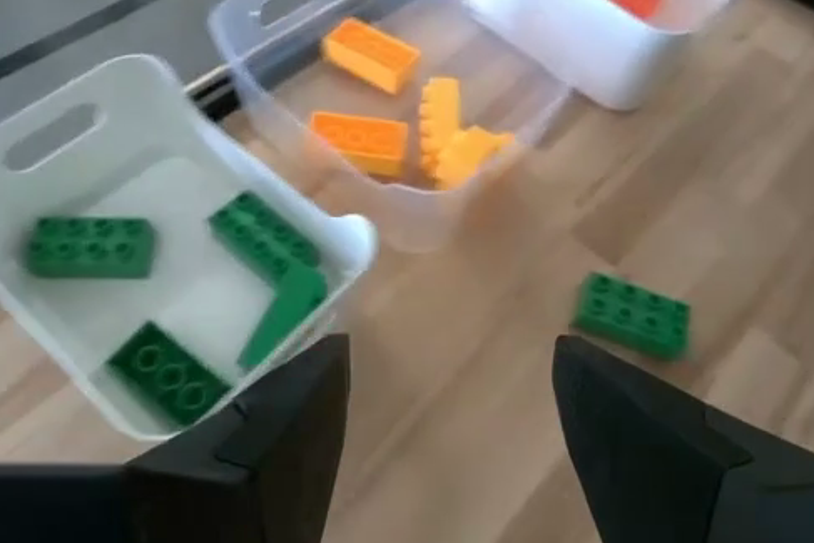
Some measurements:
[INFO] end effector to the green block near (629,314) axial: 19.7 centimetres.
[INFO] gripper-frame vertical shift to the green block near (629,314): Down by 8.0 centimetres.
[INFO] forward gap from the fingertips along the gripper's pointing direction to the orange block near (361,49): 33.7 centimetres.
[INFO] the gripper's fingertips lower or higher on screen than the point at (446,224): Lower.
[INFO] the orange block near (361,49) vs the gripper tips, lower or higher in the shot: Higher.
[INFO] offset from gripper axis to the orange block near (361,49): Left by 4.8 centimetres and up by 7.2 centimetres.
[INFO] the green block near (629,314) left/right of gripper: Right.
